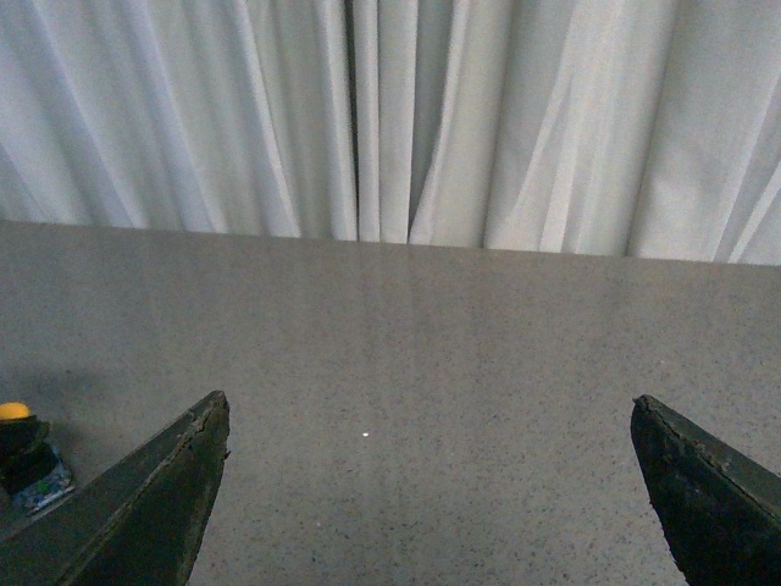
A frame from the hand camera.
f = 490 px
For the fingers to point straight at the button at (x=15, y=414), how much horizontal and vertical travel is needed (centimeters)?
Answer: left: 26.4, down: 16.2
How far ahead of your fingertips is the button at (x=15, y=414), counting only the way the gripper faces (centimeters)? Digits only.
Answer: 16.7
